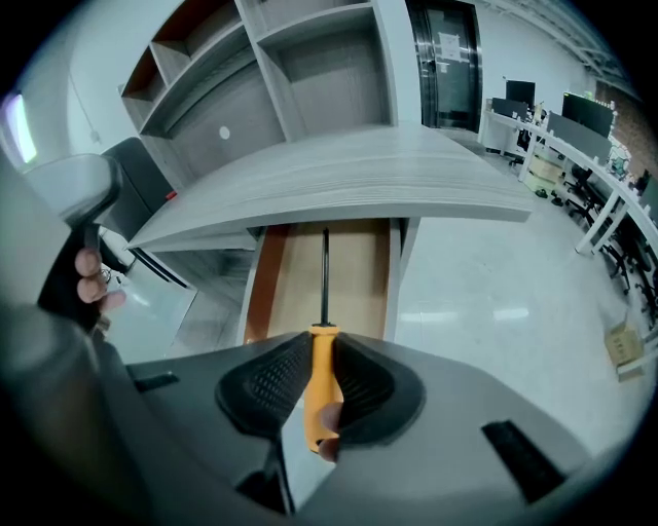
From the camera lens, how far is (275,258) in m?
0.253

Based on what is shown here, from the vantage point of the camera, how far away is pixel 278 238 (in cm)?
25.7

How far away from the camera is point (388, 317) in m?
0.146

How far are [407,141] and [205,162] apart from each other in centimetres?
78.2

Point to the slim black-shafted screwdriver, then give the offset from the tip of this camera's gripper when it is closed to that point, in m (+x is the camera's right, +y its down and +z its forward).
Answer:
(320, 375), offset (0.002, 0.033, -0.007)

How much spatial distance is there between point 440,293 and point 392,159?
83.3 centimetres

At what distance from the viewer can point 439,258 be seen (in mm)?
814

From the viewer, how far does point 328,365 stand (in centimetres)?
10.1

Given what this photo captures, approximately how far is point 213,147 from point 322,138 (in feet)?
1.679

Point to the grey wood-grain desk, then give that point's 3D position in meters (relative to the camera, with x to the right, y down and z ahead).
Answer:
[339, 170], at (0.012, -0.088, 0.140)

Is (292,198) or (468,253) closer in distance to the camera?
(292,198)

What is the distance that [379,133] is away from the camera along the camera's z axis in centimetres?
23.3

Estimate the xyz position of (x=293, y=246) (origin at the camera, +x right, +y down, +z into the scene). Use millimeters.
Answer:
(-61, -24, 273)

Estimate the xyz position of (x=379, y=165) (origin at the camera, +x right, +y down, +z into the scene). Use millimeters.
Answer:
(49, -88, 129)

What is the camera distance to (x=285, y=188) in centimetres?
14.2

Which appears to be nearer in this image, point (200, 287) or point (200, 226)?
point (200, 226)

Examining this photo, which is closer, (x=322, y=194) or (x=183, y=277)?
(x=322, y=194)

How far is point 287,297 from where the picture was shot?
9.70 inches

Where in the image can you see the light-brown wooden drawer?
[360, 288]

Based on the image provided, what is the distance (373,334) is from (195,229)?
0.265 meters
